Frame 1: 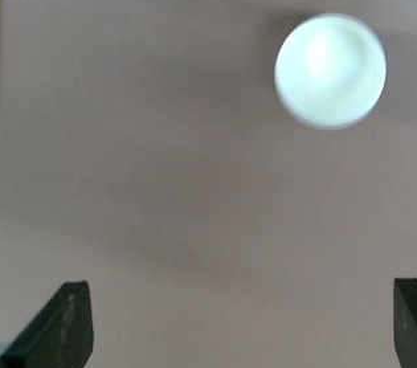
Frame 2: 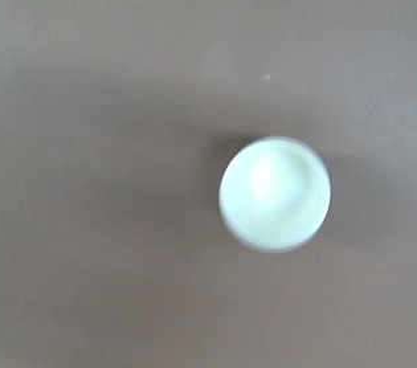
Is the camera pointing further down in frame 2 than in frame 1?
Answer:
no
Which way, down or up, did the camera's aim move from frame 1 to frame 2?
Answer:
up
